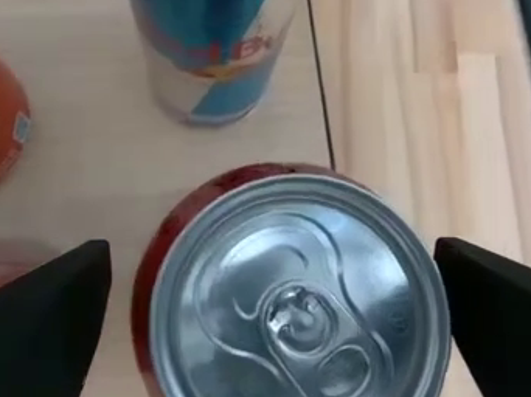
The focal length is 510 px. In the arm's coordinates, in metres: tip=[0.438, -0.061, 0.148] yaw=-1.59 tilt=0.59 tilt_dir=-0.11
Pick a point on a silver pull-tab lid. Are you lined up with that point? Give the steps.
Silver pull-tab lid: at (288, 315)
Where the gripper would land: (279, 255)
Gap right in the image ≈ -0.001 m
Gap up in the image ≈ -0.012 m
Image right, in the arm's axes = (cos(yaw), sin(yaw)) = (cos(-1.59), sin(-1.59)) = (-0.019, -1.000)
Image up, in the arm's axes = (-sin(yaw), cos(yaw)) = (1.000, -0.019)
Move = gap right · image right + gap up · image up = -0.001 · (-0.019, -1.000) + (-0.012) · (1.000, -0.019) = (-0.012, 0.001) m
Target = tip + move = (0.438, -0.061) + (-0.012, 0.001) = (0.426, -0.060) m
Length of the move = √((-0.012)² + 0.001²) = 0.012 m
Lined up (within 0.02 m)? 0.012 < 0.02, so yes
